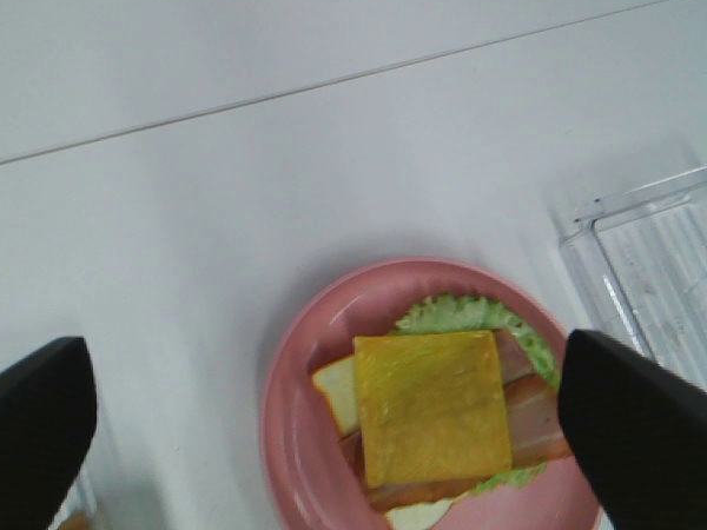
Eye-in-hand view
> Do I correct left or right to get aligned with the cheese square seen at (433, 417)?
right
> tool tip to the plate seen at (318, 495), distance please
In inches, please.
10.3
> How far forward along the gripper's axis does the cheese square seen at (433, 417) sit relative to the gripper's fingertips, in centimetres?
17.2
